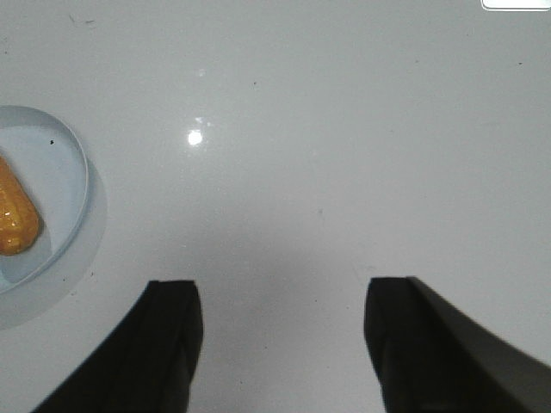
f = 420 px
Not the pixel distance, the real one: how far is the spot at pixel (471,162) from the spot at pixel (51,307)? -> About 380 mm
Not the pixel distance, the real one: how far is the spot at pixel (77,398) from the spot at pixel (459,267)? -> About 332 mm
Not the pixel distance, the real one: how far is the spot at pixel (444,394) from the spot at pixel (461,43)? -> About 431 mm
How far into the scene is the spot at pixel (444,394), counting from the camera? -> About 77 mm
